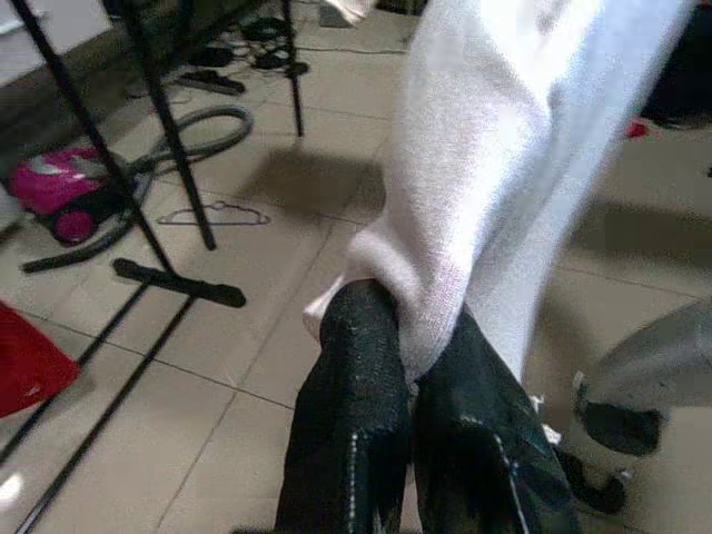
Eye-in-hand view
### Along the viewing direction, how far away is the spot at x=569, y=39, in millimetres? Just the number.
86

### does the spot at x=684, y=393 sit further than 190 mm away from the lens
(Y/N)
Y.

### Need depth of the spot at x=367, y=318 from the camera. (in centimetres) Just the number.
6.8

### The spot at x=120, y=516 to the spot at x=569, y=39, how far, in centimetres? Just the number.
98.0

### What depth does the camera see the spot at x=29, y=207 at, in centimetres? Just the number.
113.0

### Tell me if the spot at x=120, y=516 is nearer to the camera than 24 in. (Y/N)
N.

